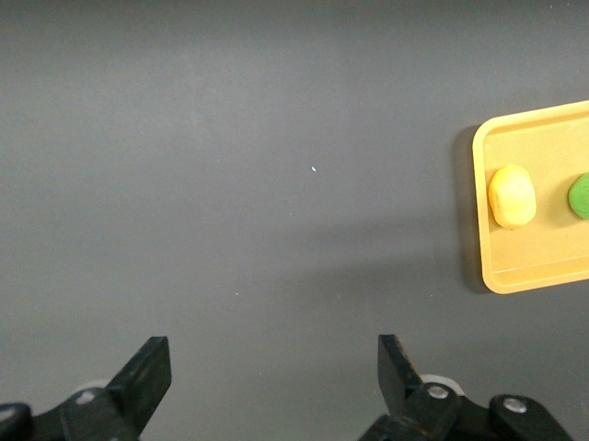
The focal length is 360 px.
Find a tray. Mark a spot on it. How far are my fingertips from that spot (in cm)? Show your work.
Where the fingertips would meet: at (274, 359), depth ≈ 16.4 cm
Tray: at (545, 253), depth ≈ 55.8 cm
Forward = object depth - fingertip depth = 55.8 - 16.4 = 39.4 cm
Right of the fingertips ≈ 40.1 cm
Down from the fingertips ≈ -1.7 cm
Straight-line distance = sqrt(forward^2 + right^2 + down^2) = sqrt(39.4^2 + 40.1^2 + (-1.7)^2) = 56.2 cm
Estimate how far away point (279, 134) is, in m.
0.513
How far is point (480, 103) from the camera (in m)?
0.512
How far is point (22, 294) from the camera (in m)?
0.549
